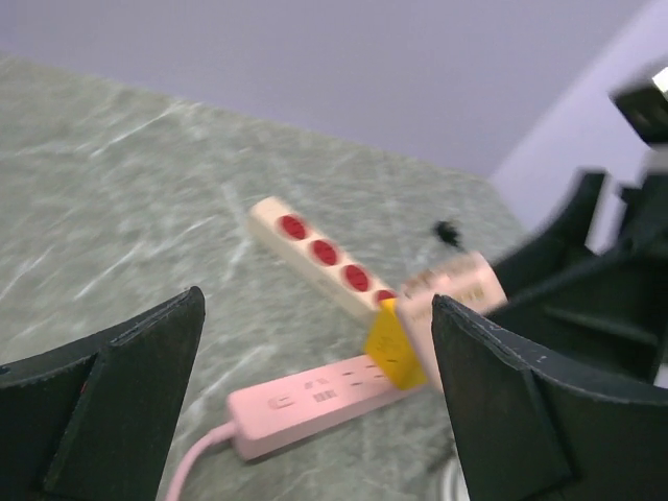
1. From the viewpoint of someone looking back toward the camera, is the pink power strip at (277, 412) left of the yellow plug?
No.
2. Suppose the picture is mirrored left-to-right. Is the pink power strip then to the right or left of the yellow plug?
Right.
